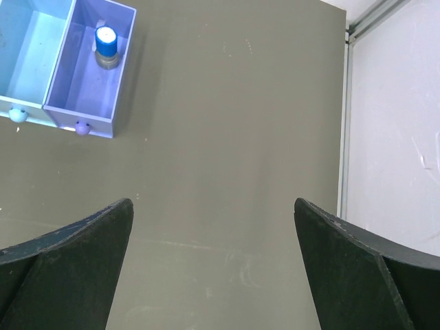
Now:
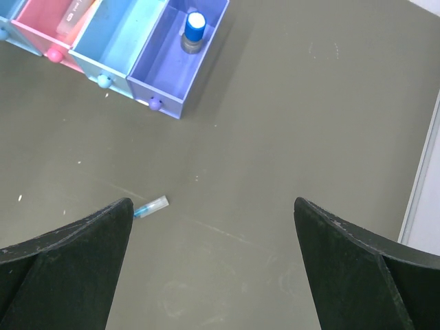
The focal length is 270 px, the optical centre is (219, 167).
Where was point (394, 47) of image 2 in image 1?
[303, 37]
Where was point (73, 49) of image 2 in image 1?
out of view
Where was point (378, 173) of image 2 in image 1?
[311, 155]
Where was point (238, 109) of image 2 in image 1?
[170, 119]
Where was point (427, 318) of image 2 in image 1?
on the gripper
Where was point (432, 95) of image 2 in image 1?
[342, 76]
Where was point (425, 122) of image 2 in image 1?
[341, 101]
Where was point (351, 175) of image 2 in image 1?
[288, 162]
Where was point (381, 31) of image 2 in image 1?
[289, 25]
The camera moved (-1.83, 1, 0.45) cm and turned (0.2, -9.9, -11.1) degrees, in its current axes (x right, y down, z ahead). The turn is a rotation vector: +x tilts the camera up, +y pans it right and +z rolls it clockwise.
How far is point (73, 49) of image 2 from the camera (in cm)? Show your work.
Same point in image 1: out of view, so can't triangulate
Depth by eye ≈ 32.6 cm
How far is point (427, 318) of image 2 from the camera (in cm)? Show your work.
Same point in image 1: it moves with the camera, so can't triangulate
Depth by eye ≈ 5.9 cm
